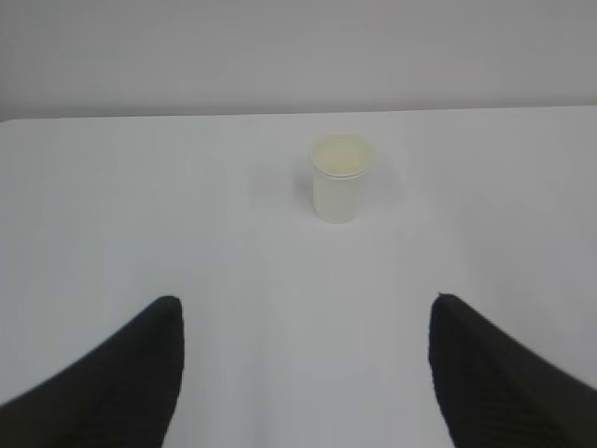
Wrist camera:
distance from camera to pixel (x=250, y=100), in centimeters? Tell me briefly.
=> From the lens, pixel (x=250, y=100) is about 68.2 centimeters away.
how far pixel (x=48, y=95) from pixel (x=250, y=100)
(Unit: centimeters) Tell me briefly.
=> The distance of pixel (x=48, y=95) from pixel (x=250, y=100) is about 28.4 centimeters.
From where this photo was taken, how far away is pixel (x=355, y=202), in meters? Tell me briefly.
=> The range from the camera to pixel (x=355, y=202) is 0.508 meters.
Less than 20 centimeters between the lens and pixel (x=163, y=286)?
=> no
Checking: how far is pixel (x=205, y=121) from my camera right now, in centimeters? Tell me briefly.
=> Pixel (x=205, y=121) appears at a camera distance of 65.5 centimeters.
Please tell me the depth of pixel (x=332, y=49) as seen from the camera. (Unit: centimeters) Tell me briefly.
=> From the viewpoint of this photo, pixel (x=332, y=49) is 62.3 centimeters away.
